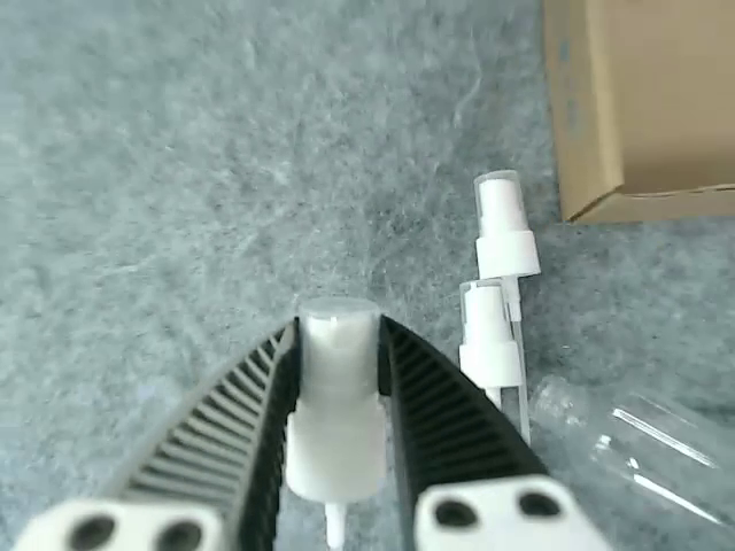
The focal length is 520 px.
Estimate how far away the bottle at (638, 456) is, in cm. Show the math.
Actual span: about 4.0 cm
Endpoints: (623, 490), (665, 398)
Span in pixels = sqrt((665 - 623)^2 + (490 - 398)^2) = 101 px
Distance from the camera = focal length * actual span / span in pixels = 520 * 4.0 / 101 = 20.6 cm
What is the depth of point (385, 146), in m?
0.252
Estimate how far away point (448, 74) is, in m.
0.255
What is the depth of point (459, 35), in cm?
25.9
